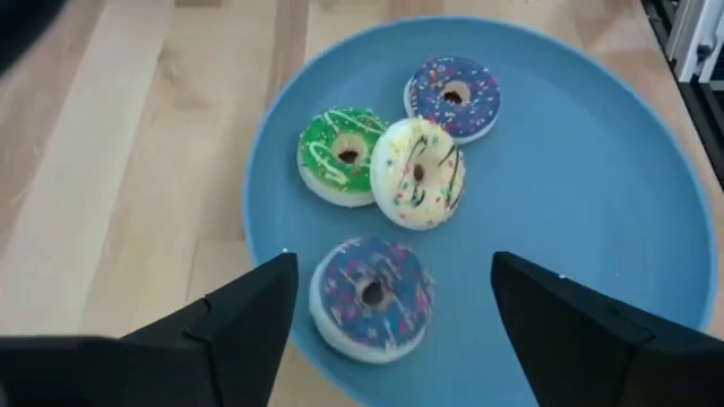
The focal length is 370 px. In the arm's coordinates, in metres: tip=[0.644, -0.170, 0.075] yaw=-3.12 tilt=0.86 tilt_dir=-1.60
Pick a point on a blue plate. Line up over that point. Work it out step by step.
Blue plate: at (588, 170)
Where the gripper would land: (386, 303)
Error right in the image ≈ 0.105 m
Error up in the image ≈ 0.069 m
Image right, in the arm's axes = (cos(yaw), sin(yaw)) = (cos(-3.12), sin(-3.12)) = (-1.000, -0.022)
Image up, in the arm's axes = (-sin(yaw), cos(yaw)) = (0.022, -1.000)
Move = error right × image right + error up × image up = 0.105 × (-1.000, -0.022) + 0.069 × (0.022, -1.000) = (-0.103, -0.071) m
Target = tip + move = (0.644, -0.170) + (-0.103, -0.071) = (0.541, -0.241) m
Length of the move = √((-0.103)² + (-0.071)²) = 0.125 m
Lined up before the move (within 0.02 m)? 0.125 ≥ 0.02, so no
